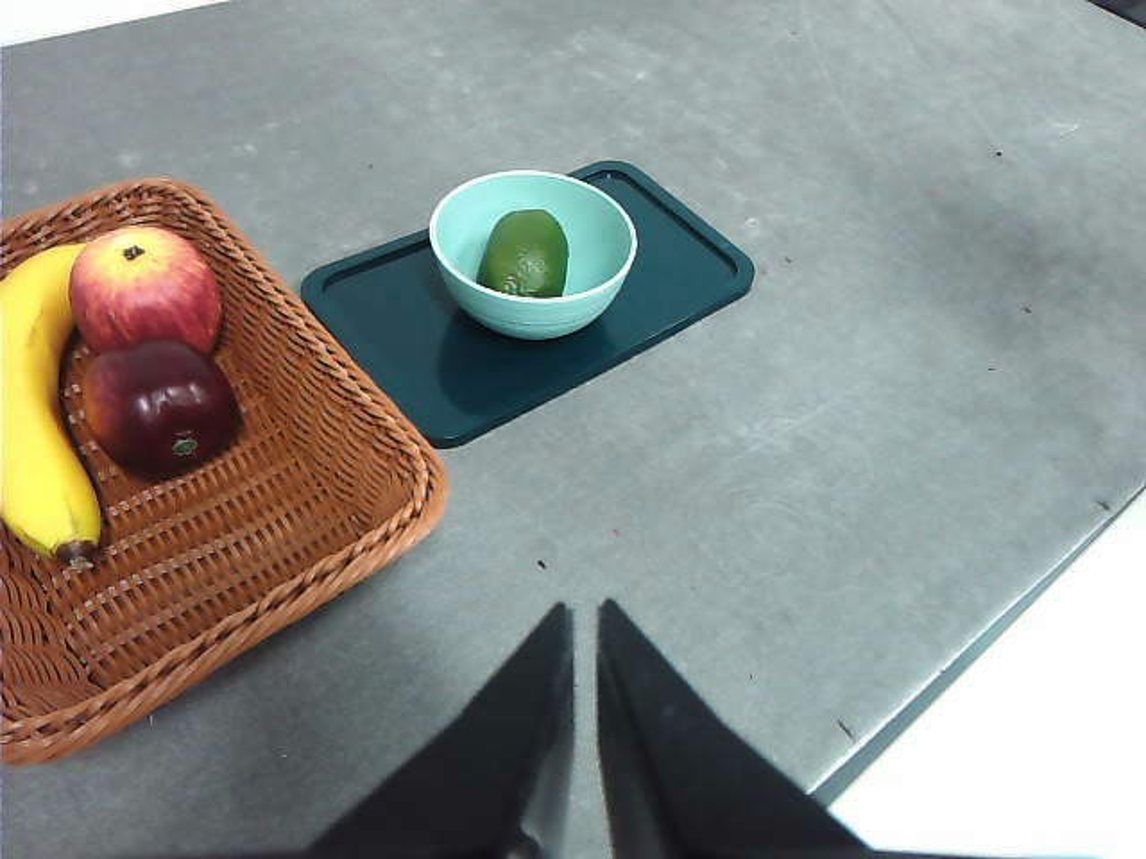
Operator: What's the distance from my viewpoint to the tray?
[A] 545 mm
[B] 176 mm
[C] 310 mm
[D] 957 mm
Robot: A
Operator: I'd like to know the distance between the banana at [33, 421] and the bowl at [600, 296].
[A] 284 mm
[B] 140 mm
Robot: A
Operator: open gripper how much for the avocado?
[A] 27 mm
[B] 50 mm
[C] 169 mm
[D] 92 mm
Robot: B
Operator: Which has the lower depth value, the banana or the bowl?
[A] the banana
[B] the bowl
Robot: A
